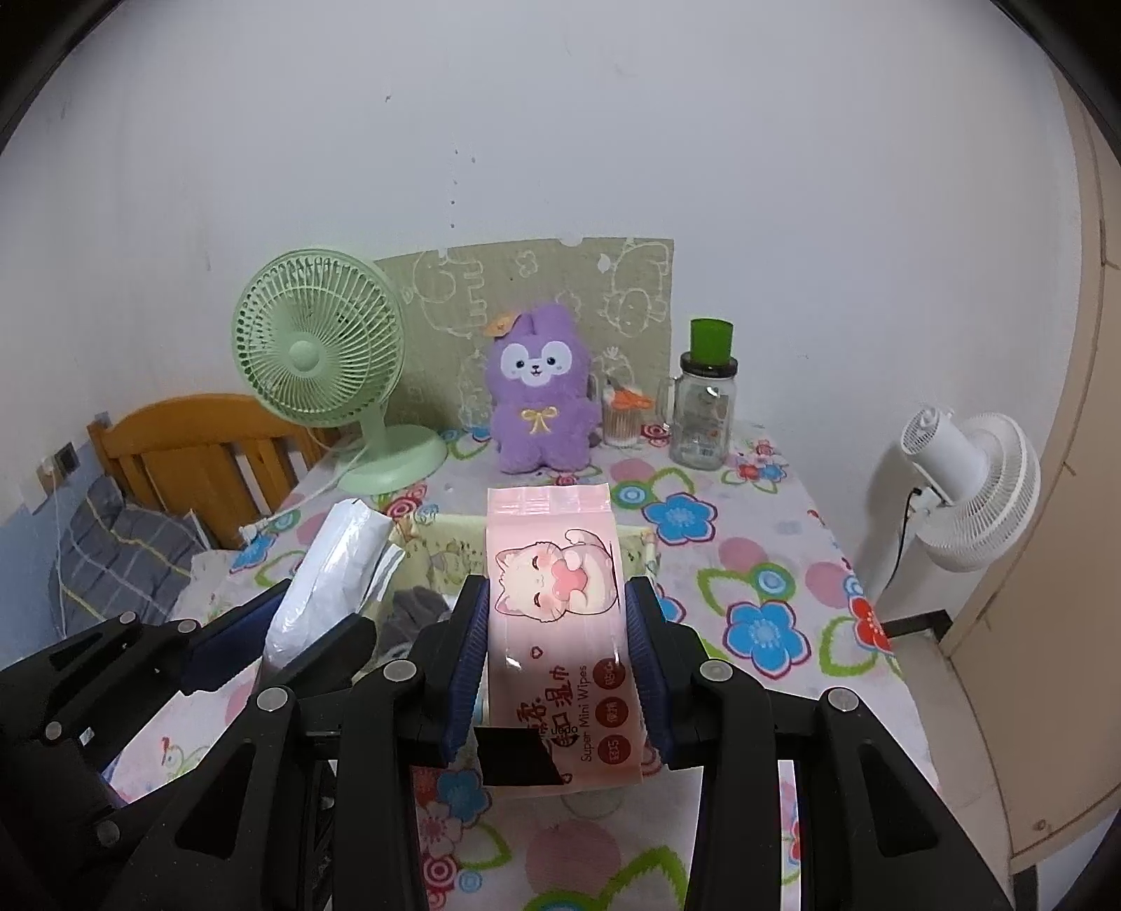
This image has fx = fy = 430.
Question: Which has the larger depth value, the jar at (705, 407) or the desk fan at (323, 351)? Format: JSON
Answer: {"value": "jar"}

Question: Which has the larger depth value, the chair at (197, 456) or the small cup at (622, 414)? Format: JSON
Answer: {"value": "chair"}

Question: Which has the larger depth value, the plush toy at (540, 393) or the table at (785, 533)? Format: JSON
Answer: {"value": "plush toy"}

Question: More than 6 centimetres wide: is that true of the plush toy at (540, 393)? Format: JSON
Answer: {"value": true}

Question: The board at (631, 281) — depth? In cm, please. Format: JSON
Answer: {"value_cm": 54.4}

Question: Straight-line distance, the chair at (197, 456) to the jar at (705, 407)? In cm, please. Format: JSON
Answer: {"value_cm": 98.9}

